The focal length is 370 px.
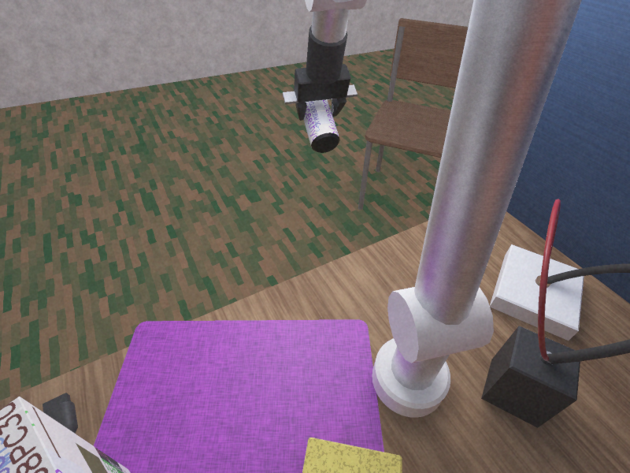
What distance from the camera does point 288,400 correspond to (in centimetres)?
42.6

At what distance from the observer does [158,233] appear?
189.8cm

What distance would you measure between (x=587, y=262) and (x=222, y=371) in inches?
21.91

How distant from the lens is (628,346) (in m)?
0.309

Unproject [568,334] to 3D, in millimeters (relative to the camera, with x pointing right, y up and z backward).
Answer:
(329, -127, -477)

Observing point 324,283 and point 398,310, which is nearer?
point 398,310

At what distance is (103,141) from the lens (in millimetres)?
2492

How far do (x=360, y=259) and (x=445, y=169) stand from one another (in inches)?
13.57

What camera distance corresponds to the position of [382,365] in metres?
0.421

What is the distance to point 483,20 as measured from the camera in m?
0.187

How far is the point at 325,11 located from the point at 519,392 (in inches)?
20.05

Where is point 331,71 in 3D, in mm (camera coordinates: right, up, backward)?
(26, 253, -561)

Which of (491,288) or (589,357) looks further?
(491,288)

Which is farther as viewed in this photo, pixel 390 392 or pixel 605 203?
pixel 605 203

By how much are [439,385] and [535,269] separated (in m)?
0.250

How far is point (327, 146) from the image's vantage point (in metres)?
0.664

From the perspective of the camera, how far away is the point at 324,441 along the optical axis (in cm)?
37.1
